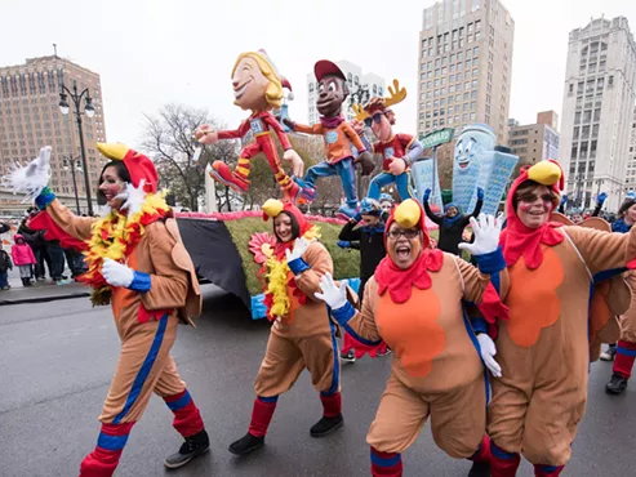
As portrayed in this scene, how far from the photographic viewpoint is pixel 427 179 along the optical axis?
8.27 metres

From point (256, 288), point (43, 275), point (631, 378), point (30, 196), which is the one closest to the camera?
point (30, 196)

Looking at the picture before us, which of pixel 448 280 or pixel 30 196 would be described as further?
pixel 30 196

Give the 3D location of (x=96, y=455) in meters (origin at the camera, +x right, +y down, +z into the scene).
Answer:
(-1.16, 1.14, 1.97)

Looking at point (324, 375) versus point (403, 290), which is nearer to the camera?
point (403, 290)

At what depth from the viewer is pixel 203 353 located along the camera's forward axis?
4357 mm

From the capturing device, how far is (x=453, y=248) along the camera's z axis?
13.1ft

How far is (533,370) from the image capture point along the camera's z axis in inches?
62.9

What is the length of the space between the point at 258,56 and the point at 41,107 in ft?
158

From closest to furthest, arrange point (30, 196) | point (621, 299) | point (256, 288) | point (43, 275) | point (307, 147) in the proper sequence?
point (621, 299)
point (30, 196)
point (256, 288)
point (43, 275)
point (307, 147)

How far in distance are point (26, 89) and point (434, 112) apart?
197ft

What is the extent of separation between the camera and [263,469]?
2.36 m

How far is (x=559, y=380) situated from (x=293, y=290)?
154 centimetres

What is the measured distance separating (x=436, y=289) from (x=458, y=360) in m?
0.34

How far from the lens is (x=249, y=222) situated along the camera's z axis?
545cm

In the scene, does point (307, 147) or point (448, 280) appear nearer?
point (448, 280)

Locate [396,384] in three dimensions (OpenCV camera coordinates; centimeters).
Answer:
(40, 74, 179)

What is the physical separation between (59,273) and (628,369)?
10.7m

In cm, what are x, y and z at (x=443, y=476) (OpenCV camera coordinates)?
(80, 151, 223)

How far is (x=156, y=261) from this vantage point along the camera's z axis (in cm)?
209

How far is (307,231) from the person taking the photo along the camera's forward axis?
8.27 ft

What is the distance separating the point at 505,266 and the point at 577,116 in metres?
82.7

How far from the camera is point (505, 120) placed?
69.0 metres
